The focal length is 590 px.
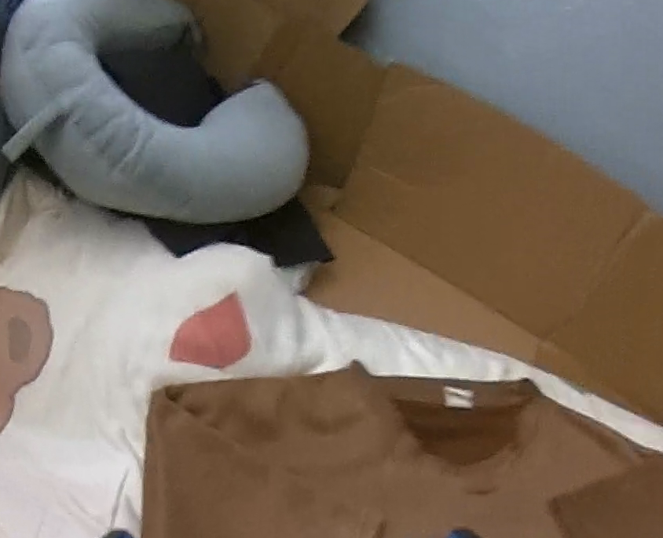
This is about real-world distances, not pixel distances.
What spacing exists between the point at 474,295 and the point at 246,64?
356mm

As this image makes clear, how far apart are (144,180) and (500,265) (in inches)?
15.21

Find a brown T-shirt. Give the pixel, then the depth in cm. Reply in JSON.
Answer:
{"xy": [295, 518], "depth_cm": 39.2}

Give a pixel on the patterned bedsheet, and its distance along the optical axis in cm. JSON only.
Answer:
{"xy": [60, 400], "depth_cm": 39.0}

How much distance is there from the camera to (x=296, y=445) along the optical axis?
0.430 meters

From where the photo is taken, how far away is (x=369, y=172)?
24.74 inches

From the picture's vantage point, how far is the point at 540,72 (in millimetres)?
519

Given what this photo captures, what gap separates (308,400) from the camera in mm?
456

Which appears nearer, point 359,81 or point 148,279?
point 148,279

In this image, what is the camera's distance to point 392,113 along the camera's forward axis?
0.574 m

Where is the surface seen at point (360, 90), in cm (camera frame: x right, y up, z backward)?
(3.0, 18.2, -56.8)

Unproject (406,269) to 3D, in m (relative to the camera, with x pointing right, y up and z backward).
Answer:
(0.085, 0.001, -0.661)

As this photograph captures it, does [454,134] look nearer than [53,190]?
No

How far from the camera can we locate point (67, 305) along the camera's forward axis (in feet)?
1.354

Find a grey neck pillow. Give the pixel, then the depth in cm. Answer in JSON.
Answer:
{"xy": [138, 110], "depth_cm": 43.3}

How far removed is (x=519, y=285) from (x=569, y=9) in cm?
30.7

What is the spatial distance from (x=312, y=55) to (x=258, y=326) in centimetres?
27.5

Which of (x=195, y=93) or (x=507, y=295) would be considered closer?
(x=195, y=93)

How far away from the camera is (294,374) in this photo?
478 mm

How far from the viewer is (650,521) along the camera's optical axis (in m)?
0.494
